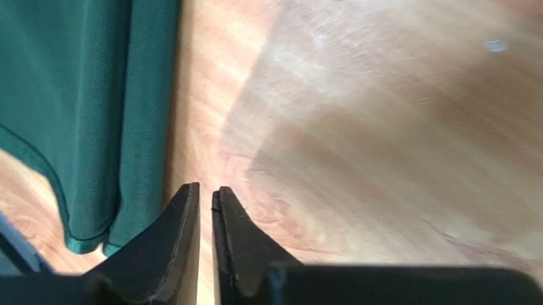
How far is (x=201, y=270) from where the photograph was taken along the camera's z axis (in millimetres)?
205

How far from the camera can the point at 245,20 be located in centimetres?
14.5

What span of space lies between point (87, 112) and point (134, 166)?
3.0cm

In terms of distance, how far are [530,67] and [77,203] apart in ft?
0.587

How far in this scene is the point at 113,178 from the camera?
0.633 ft

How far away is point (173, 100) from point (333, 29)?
0.232 feet

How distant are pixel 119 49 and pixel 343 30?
86mm

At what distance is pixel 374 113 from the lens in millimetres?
138

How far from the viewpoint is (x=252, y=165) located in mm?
167

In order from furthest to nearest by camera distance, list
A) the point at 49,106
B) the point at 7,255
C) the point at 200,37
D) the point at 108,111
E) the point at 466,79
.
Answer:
the point at 7,255, the point at 49,106, the point at 108,111, the point at 200,37, the point at 466,79

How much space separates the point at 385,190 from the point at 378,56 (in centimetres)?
4.2

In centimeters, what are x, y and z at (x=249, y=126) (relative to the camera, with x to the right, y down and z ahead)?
(-0.8, -0.9, 16.1)

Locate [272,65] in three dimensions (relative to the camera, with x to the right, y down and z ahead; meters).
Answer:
(0.000, -0.028, 0.148)

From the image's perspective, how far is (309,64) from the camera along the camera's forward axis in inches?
5.56

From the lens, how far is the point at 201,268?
0.204m

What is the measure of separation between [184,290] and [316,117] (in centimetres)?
7.8

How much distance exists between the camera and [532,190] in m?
0.127

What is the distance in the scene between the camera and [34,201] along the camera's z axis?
0.260 meters

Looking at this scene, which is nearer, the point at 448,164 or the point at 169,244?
the point at 169,244

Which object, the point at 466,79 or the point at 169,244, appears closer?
the point at 169,244

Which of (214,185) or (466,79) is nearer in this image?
(466,79)

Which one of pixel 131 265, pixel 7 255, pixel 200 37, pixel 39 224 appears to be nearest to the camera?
pixel 131 265

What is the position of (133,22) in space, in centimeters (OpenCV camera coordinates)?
(-5.1, -4.9, 16.2)
